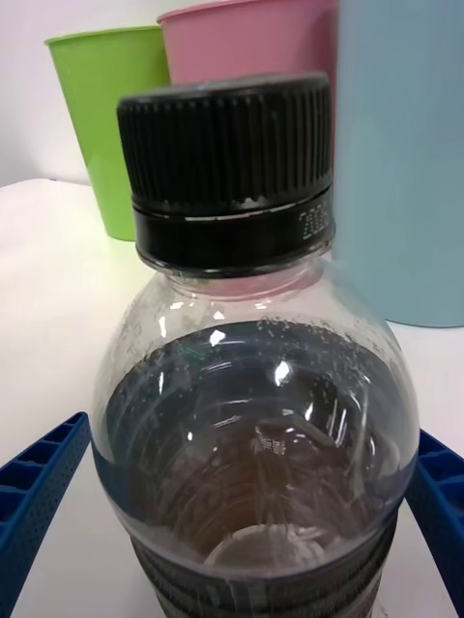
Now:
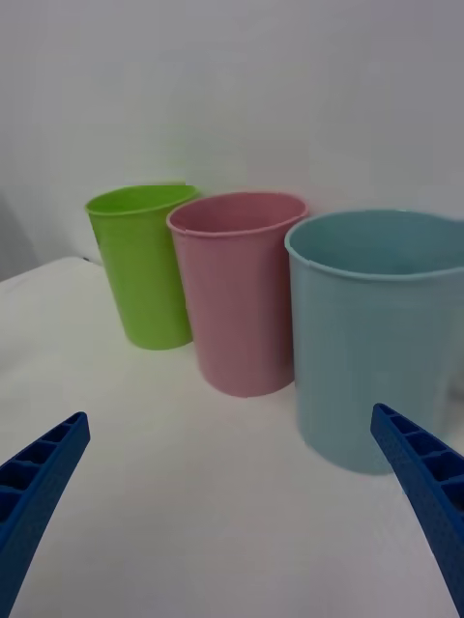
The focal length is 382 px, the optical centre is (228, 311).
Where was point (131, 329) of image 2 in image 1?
[113, 219]
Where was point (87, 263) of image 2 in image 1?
[55, 182]
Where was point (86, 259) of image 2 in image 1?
[53, 179]
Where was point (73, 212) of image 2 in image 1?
[34, 121]
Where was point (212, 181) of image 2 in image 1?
hidden
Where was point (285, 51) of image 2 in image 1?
out of view
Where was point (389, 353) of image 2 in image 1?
out of view
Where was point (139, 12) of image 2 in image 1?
out of view
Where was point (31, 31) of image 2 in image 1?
out of view
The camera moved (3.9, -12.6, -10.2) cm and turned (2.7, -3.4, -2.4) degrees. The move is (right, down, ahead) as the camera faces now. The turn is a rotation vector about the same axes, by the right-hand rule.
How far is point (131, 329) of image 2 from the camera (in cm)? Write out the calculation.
Match in image 1: (113, 219)
Lens distortion: small
Without the rotation = (113, 219) rotated by (-2.7, 3.4, 2.4) degrees = (142, 235)
Parallax in y = 235 - 329 = -94 px
Pixels from centre = 235 - 311 = -76 px
Depth = (focal length × move down - pixels from centre × move ahead) / parallax = (382 × (-12.6) - (-76) × (-10.2)) / (-94) = (-4813.2 - 775.2) / (-94) = -5588.4 / (-94) = 59.5 cm
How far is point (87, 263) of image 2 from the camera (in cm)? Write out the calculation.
Match in image 1: (55, 182)
Lens distortion: small
Without the rotation = (55, 182) rotated by (-2.7, 3.4, 2.4) degrees = (89, 198)
Parallax in y = 198 - 263 = -65 px
Pixels from centre = 198 - 311 = -113 px
Depth = (focal length × move down - pixels from centre × move ahead) / parallax = (382 × (-12.6) - (-113) × (-10.2)) / (-65) = (-4813.2 - 1152.6) / (-65) = -5965.8 / (-65) = 91.8 cm
